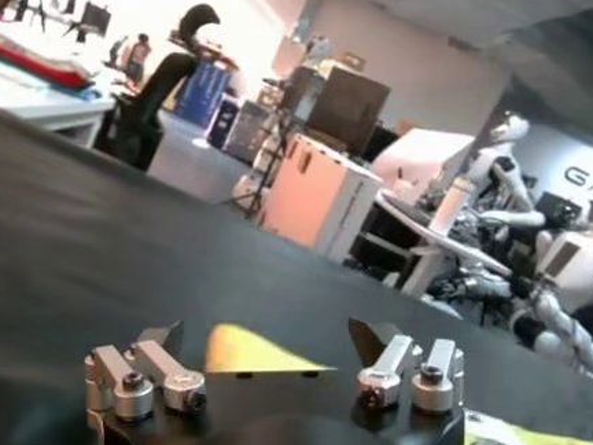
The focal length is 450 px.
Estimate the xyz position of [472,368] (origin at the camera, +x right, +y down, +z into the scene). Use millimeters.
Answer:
(190, 159, 511)

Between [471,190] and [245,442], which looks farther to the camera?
[471,190]

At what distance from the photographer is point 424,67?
706.4cm

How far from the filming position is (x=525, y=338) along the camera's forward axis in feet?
6.916

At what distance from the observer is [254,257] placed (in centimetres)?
49.5

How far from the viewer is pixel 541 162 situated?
7051 millimetres

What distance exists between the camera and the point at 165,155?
14.150ft

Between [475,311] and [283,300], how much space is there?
3837 mm

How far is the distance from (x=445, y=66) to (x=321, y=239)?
21.981 feet

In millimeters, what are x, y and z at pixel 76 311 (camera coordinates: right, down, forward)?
(-133, 54, 260)

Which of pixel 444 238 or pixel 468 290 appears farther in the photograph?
pixel 468 290

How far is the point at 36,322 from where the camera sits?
234mm

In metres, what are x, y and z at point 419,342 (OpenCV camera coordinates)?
(0.132, 0.130, 0.504)

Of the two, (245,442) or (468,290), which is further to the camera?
(468,290)

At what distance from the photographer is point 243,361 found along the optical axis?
255 mm

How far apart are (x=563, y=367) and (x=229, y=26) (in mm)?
6879

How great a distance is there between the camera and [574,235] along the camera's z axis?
204.8 centimetres

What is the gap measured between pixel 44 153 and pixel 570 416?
0.645m

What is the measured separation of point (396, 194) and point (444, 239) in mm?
560

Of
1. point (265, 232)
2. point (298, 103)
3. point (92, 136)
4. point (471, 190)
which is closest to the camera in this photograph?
point (265, 232)

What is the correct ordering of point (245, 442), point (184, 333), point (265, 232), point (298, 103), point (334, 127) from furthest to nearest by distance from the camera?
point (298, 103), point (334, 127), point (265, 232), point (184, 333), point (245, 442)

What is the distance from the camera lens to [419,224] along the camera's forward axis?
4.996ft

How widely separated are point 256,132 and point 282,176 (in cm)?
453.7
